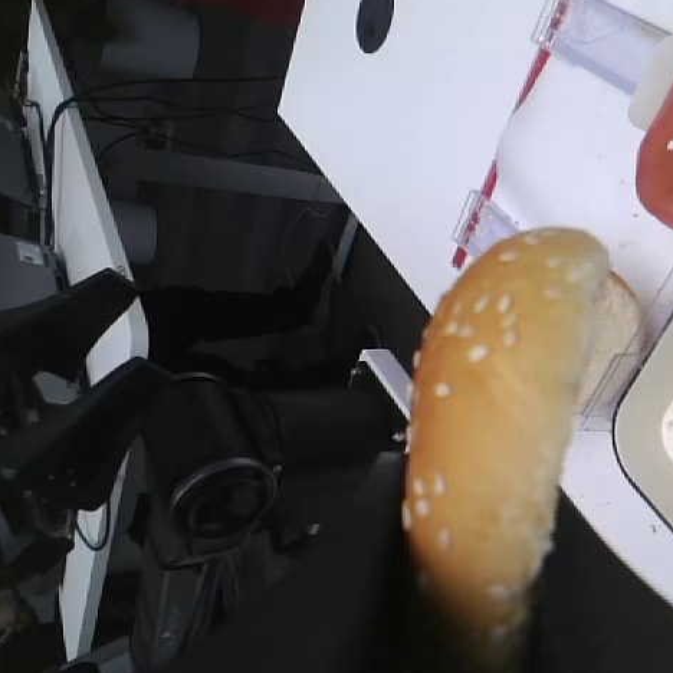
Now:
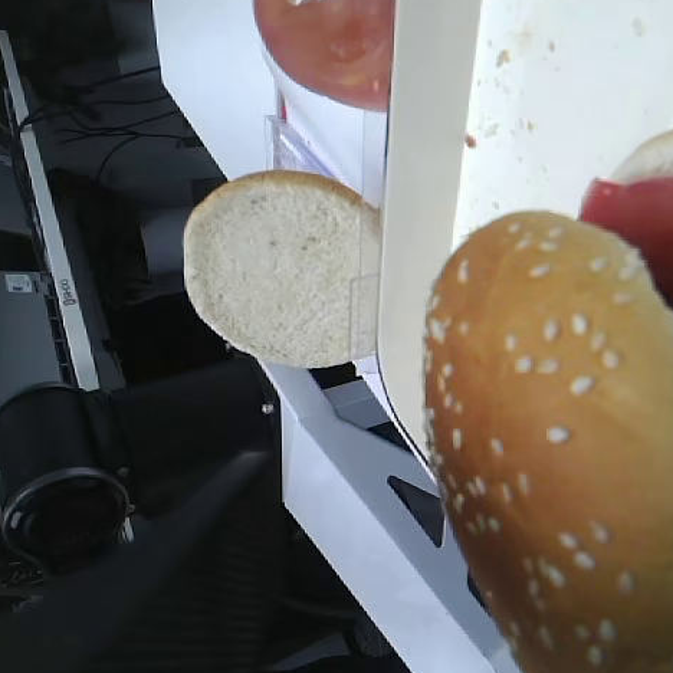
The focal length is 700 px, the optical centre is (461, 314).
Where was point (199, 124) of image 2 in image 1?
[333, 163]
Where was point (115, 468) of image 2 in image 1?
[272, 463]
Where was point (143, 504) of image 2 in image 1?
[275, 504]
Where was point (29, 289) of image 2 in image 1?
[39, 262]
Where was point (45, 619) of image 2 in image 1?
on the gripper
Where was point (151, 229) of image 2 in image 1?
hidden
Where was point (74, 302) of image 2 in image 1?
hidden
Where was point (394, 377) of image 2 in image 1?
[623, 440]
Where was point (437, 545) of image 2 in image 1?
hidden
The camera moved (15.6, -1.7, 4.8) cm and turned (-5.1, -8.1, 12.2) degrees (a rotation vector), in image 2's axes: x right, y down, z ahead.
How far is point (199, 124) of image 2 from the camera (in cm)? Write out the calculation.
Match in image 1: (333, 163)
Lens distortion: small
Corrected for the turn = (333, 163) rotated by (5.1, 8.1, -12.2) degrees = (395, 121)
Disparity in x = 395 - 199 = 196 px
Pixels from centre = 395 - 461 = -66 px
Depth = (focal length * move right - pixels from centre * move ahead) / disparity = (700 * 15.6 - (-66) * 4.8) / 196 = (10920 - (-316.8)) / 196 = 11236.8 / 196 = 57.3 cm
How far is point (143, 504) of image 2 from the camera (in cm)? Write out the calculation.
Match in image 1: (275, 504)
Lens distortion: small
Corrected for the turn = (275, 504) rotated by (5.1, 8.1, -12.2) degrees = (415, 458)
Disparity in x = 415 - 143 = 272 px
Pixels from centre = 415 - 461 = -46 px
Depth = (focal length * move right - pixels from centre * move ahead) / disparity = (700 * 15.6 - (-46) * 4.8) / 272 = (10920 - (-220.8)) / 272 = 11140.8 / 272 = 41.0 cm
